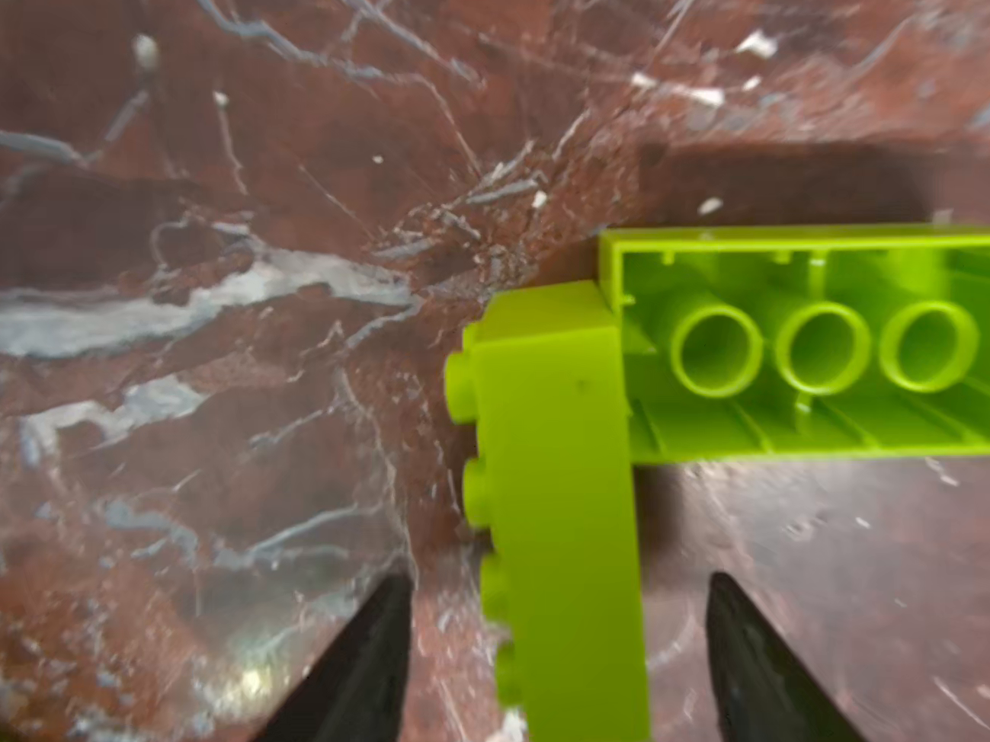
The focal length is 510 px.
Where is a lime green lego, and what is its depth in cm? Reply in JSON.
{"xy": [531, 378], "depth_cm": 6.9}
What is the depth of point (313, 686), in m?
0.069
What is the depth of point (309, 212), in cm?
9.1
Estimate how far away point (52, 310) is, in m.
0.094
